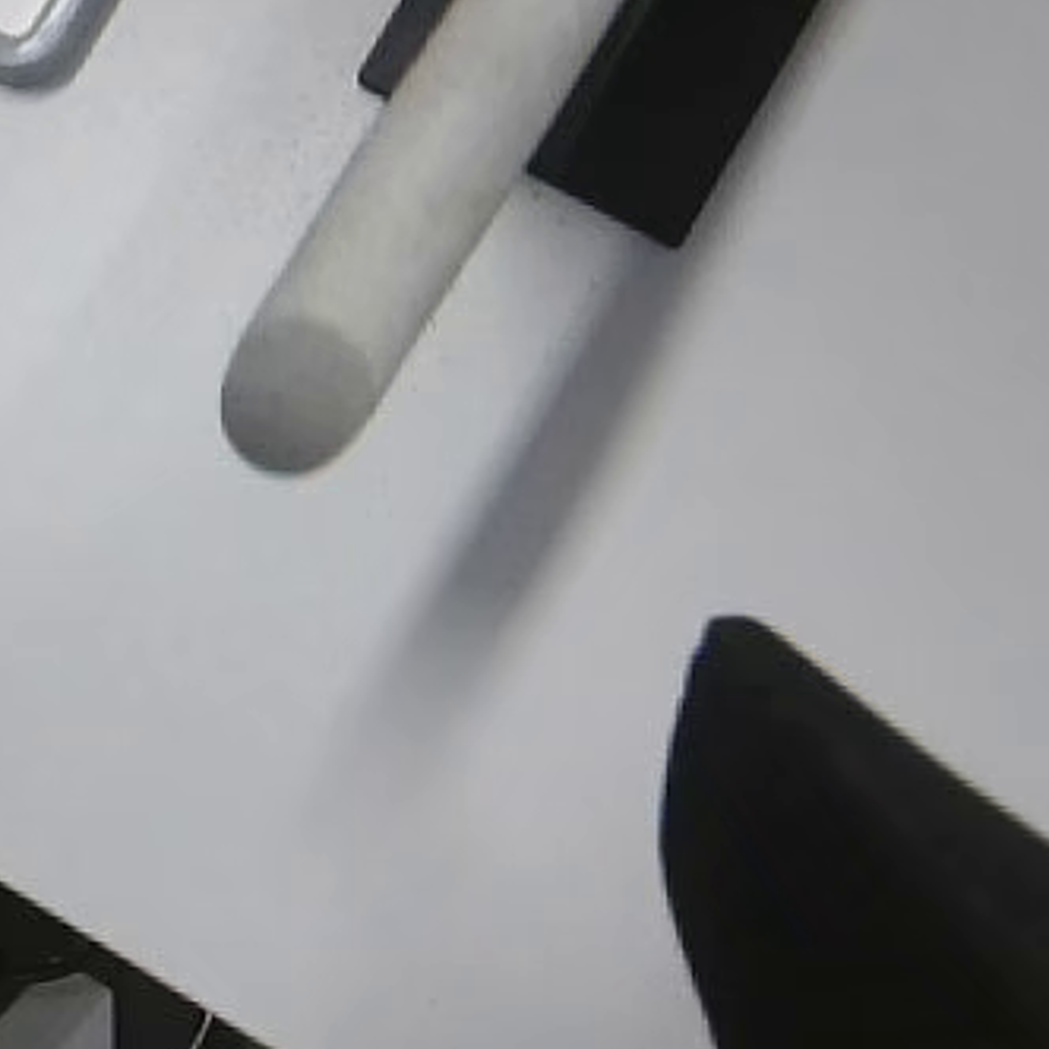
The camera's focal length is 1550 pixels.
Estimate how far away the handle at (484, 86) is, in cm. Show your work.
Real span ≈ 1.8 cm
Opposite edges: (425, 50), (549, 126)
Apparent span = sqrt((549 - 425)^2 + (126 - 50)^2) = 145 px
Depth = focal length * real span / apparent span = 1550 * 1.8 / 145 = 19.2 cm
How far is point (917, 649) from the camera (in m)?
0.316
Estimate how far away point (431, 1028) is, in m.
0.310
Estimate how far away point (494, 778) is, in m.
0.316
